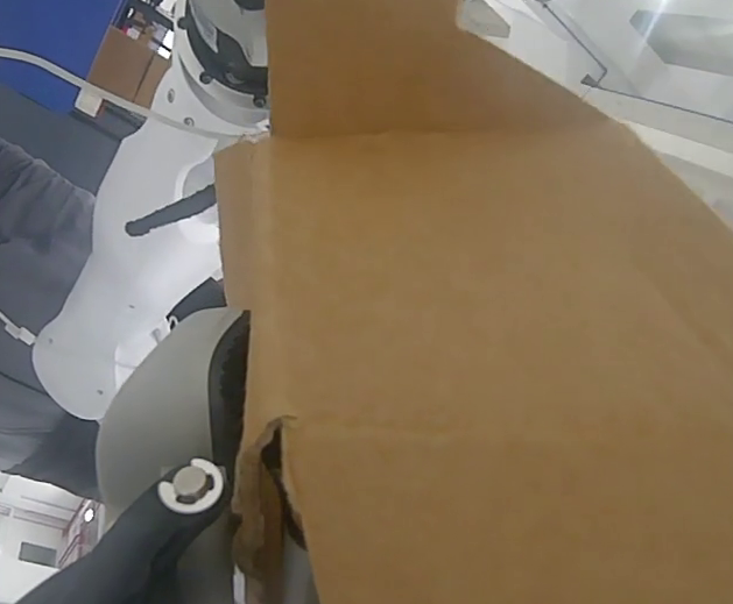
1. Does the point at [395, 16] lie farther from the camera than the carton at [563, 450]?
yes
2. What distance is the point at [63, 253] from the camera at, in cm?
71.2cm
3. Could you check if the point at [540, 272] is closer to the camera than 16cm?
yes
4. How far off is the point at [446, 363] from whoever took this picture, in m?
0.090m
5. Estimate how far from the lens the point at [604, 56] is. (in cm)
632.8cm
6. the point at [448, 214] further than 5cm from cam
yes
